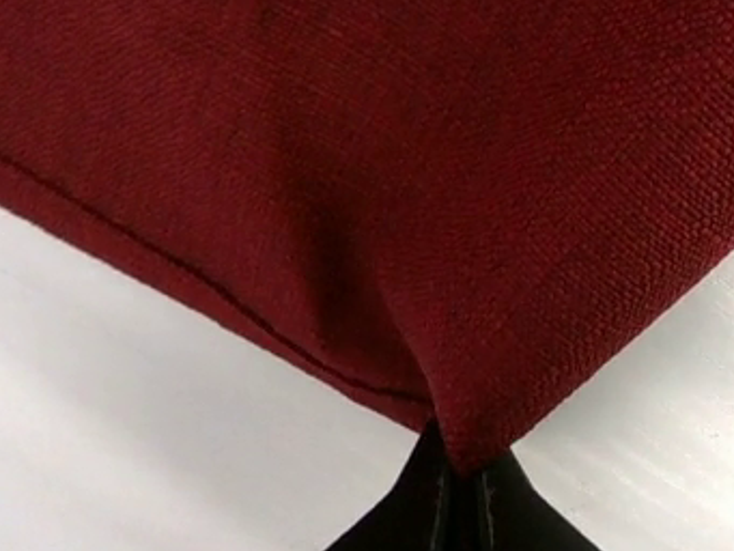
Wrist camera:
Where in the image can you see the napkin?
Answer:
438,78
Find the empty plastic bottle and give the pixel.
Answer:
No empty plastic bottle in view, so I can't say.
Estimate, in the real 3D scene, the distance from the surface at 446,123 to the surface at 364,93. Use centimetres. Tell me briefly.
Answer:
1.3 cm or so.
